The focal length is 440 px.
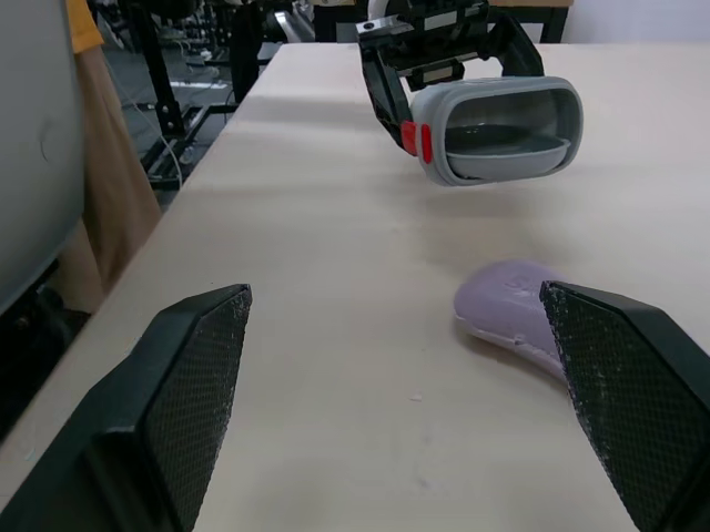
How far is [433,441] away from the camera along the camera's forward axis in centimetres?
15.1

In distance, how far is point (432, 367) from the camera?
0.575 ft

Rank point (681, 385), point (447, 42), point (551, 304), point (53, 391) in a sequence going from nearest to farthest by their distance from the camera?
point (681, 385) → point (551, 304) → point (53, 391) → point (447, 42)

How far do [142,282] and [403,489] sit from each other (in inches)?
6.56

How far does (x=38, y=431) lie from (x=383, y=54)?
240 millimetres

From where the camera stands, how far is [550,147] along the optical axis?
196mm

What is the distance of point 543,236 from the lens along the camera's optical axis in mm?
241

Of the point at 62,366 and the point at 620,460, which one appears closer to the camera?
the point at 620,460

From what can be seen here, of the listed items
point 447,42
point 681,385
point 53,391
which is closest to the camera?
point 681,385

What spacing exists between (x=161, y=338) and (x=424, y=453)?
11.0 centimetres

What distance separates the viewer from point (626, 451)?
2.84 inches

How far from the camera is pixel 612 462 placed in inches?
2.98

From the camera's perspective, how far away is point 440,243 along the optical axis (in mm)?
240

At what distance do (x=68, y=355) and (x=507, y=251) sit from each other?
8.64 inches

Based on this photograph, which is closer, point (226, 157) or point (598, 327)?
point (598, 327)

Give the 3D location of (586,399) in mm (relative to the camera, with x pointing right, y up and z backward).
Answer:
(45, -26, -85)

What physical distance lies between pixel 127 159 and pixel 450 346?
2.807 ft

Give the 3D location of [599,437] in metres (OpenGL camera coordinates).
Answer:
(0.045, -0.032, -0.080)

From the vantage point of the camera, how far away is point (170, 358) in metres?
0.06

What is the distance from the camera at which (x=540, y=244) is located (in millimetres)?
235

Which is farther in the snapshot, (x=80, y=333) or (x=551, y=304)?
(x=80, y=333)

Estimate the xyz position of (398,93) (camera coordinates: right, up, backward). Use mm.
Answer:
(22, 94, -230)

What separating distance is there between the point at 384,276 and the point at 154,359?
0.536ft
